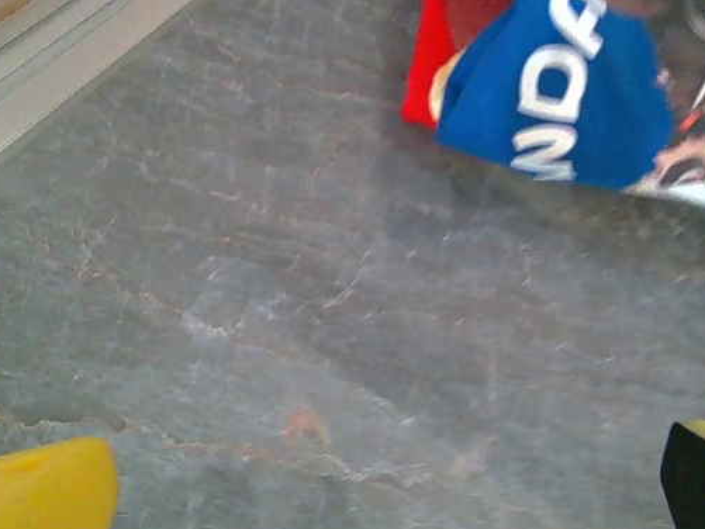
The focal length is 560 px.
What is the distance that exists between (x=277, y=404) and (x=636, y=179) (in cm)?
18.5

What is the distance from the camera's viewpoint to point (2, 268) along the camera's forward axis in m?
0.230

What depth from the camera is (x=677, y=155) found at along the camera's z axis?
23.1cm

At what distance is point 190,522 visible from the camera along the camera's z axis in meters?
0.211

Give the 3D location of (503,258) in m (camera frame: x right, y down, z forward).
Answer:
(0.078, -0.003, 0.284)

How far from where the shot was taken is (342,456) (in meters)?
0.231

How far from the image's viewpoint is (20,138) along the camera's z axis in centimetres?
25.3

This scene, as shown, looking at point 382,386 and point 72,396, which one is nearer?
point 72,396

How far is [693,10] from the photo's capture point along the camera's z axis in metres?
0.235

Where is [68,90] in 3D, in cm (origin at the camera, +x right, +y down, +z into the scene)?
(-13.6, -8.3, 26.7)

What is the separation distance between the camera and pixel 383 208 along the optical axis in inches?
10.99

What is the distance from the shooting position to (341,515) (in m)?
0.223

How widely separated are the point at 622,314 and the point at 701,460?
0.228 metres

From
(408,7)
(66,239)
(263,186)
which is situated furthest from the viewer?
(408,7)

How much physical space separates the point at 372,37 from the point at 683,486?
29.3 centimetres

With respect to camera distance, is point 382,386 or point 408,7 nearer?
point 382,386

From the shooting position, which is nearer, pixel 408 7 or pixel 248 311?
pixel 248 311

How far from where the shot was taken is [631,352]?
28.0cm

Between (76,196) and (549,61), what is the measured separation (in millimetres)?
211

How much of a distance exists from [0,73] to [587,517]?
1.125 feet

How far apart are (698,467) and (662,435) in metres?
0.218

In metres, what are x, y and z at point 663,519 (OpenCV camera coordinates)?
(0.144, 0.118, 0.250)

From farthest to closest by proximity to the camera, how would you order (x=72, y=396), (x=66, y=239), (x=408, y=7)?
(x=408, y=7)
(x=66, y=239)
(x=72, y=396)
